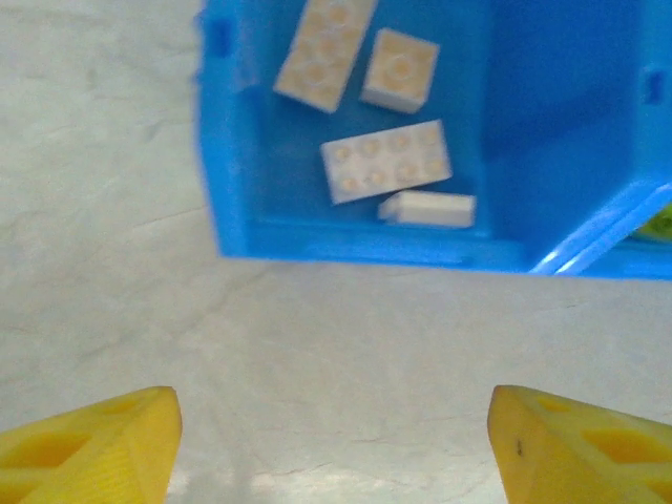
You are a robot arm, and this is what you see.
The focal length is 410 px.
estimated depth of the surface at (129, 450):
72mm
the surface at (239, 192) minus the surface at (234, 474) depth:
-88mm
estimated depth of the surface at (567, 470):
65mm
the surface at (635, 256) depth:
196mm
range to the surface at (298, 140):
230mm
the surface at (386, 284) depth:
240mm
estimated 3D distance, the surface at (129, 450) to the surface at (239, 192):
92mm
